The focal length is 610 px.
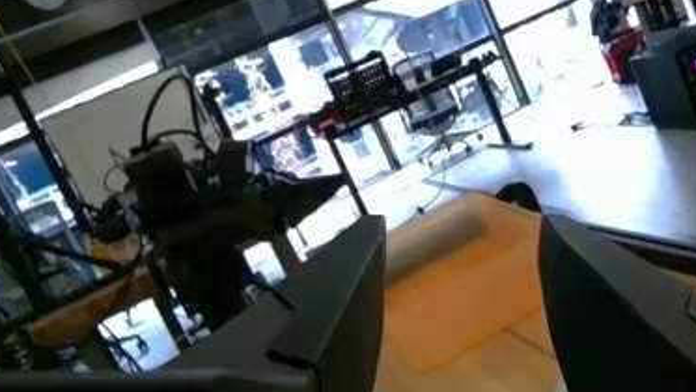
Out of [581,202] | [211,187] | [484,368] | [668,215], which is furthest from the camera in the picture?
[581,202]

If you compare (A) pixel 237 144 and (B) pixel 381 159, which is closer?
(A) pixel 237 144

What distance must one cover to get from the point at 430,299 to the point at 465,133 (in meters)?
4.332

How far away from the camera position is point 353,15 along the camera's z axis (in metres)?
4.680

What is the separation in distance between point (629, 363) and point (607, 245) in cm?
2.2

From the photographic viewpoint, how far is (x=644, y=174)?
2935 millimetres

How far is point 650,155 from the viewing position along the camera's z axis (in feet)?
10.352

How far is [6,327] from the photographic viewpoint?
73.51 inches

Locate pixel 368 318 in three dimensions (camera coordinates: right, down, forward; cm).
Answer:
(0.3, 1.7, 8.8)

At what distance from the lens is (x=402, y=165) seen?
4.649 m

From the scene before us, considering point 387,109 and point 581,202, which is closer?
point 581,202

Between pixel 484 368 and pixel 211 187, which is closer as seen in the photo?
pixel 484 368

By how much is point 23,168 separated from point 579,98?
3.982 meters

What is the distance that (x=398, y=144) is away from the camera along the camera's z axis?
185.27 inches

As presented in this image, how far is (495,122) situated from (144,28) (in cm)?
274.3

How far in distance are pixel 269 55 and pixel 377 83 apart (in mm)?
867

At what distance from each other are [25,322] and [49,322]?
116mm

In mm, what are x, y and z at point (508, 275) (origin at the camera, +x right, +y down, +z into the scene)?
(145, 71, 541)

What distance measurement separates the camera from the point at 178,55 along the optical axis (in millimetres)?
4626

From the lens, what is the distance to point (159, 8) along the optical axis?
4.559 metres

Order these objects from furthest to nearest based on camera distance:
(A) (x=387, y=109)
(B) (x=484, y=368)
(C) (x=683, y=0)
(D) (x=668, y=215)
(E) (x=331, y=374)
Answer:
(A) (x=387, y=109), (C) (x=683, y=0), (D) (x=668, y=215), (B) (x=484, y=368), (E) (x=331, y=374)

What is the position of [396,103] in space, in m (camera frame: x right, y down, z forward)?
(0.366, -0.687, 4.475)

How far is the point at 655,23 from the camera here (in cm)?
368.8
